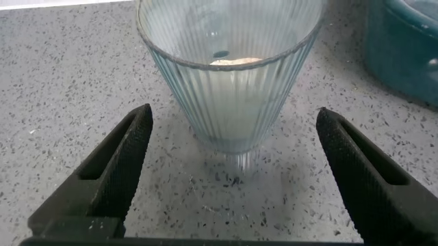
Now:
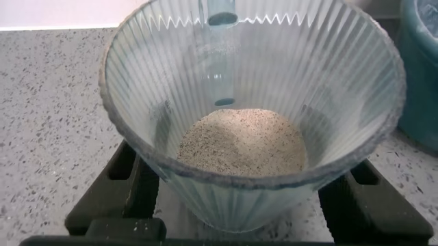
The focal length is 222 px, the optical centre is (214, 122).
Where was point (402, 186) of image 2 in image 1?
[372, 122]
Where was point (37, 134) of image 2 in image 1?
[66, 95]
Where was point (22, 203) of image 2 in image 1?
[63, 147]
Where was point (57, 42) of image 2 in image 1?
[71, 16]
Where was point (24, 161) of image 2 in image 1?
[59, 116]
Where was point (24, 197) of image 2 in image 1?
[64, 143]
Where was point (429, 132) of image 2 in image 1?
[394, 74]
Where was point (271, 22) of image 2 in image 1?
out of view
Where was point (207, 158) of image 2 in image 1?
hidden
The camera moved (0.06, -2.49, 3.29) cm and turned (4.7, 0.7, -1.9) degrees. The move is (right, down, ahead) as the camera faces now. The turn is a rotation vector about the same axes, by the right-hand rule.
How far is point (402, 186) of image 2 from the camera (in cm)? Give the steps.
Match in image 1: (372, 122)
Lens distortion: small
With the camera's turn undone = (372, 122) rotated by (-4.7, -0.7, 1.9) degrees = (368, 145)
Parallax in y = 145 - 186 = -41 px
Pixels from centre = 145 - 122 = 23 px
Depth = (focal length * move down - pixels from centre * move ahead) / parallax = (222 * (-2.49) - 23 * 3.29) / (-41) = (-552.78 - 75.67) / (-41) = -628.45 / (-41) = 15.3 cm
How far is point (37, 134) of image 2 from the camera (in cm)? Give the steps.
Match in image 1: (66, 95)
Lens distortion: small
With the camera's turn undone = (66, 95) rotated by (-4.7, -0.7, 1.9) degrees = (64, 108)
Parallax in x = 64 - 37 = 27 px
Pixels from centre = 64 - 214 = -150 px
Depth = (focal length * move right - pixels from centre * move ahead) / parallax = (222 * 0.06 - (-150) * 3.29) / 27 = (13.32 - (-493.5)) / 27 = 506.82 / 27 = 18.8 cm
